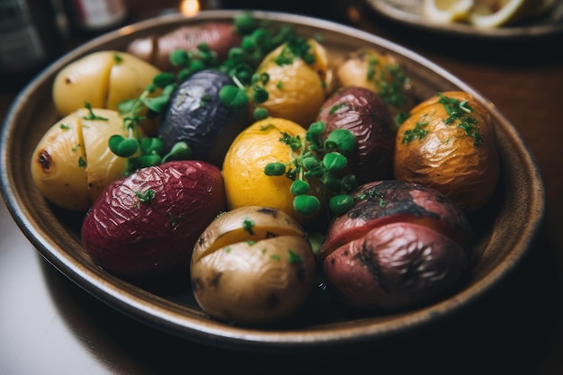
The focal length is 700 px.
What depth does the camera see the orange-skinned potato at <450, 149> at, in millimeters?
Around 303 mm

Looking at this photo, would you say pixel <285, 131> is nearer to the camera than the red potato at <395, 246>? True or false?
False

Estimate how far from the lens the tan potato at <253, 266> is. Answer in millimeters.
Around 264 mm

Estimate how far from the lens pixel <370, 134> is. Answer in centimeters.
Around 31.8 cm

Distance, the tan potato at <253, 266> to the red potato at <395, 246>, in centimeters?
Around 5.5 cm

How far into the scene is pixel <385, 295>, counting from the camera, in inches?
Around 10.5 in

